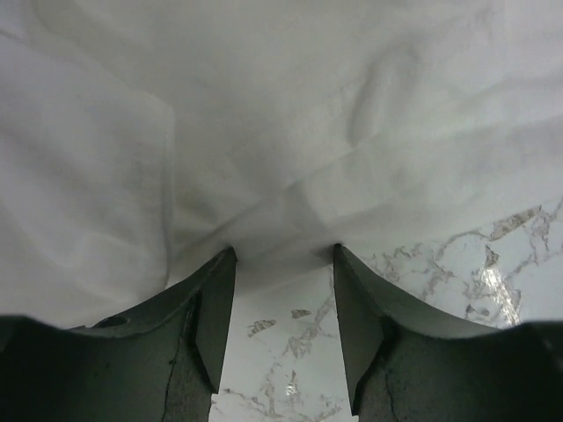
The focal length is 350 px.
<question>What's the range from the camera to the point at (376, 345)?</question>
<answer>roughly 3.1 in</answer>
<question>What's the length of the vector from the point at (284, 398) to the point at (376, 345)?</question>
<answer>roughly 5.3 in</answer>
<question>How distant is the point at (10, 185) from the point at (530, 55)?</question>
<answer>roughly 8.1 in</answer>
<question>Camera distance of the point at (284, 398)?</question>
<answer>roughly 7.4 in</answer>
<question>Judging from the image, how far is the point at (354, 154) from the point at (275, 243)?</question>
<answer>roughly 2.0 in</answer>
<question>Give me the depth of the point at (354, 154).</question>
<answer>roughly 5.4 in</answer>
<question>Guess how far the point at (275, 243) is from the lens.</question>
<answer>roughly 6.0 in</answer>
